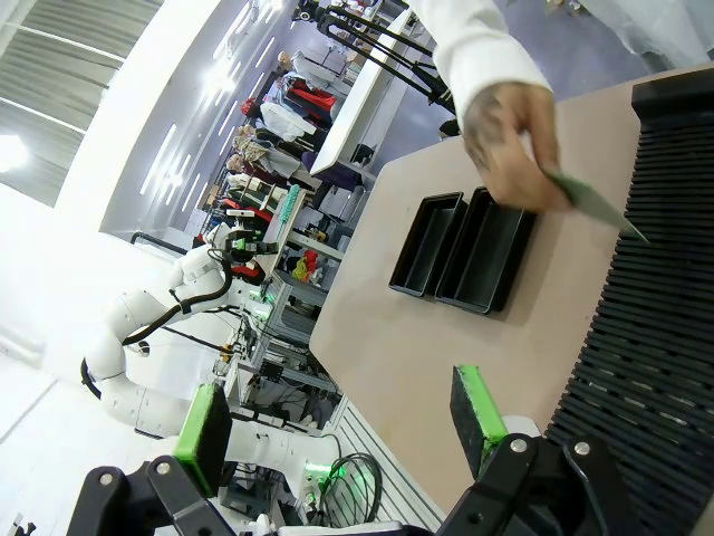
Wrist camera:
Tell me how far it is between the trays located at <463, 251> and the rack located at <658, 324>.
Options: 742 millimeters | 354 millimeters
354 millimeters
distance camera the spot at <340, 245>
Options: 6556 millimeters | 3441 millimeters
3441 millimeters
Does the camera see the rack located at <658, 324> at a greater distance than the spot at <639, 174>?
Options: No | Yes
No
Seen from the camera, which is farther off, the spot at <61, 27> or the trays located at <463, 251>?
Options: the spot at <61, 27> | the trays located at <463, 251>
the spot at <61, 27>
